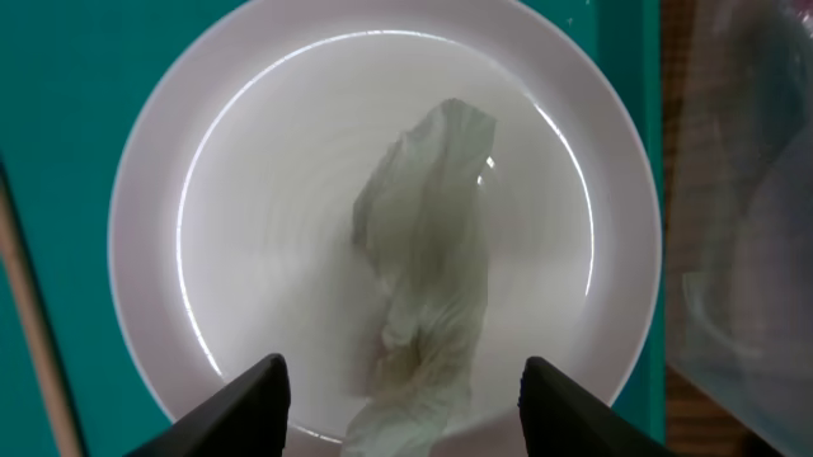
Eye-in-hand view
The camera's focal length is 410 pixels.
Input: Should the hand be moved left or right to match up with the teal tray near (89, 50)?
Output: Left
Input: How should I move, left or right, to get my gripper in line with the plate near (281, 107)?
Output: Left
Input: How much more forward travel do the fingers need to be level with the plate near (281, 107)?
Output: ~0.082 meters
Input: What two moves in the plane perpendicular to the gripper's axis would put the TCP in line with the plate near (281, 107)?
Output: 0.045 meters to the left / 0.049 meters up
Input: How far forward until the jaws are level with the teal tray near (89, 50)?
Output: ~0.111 meters
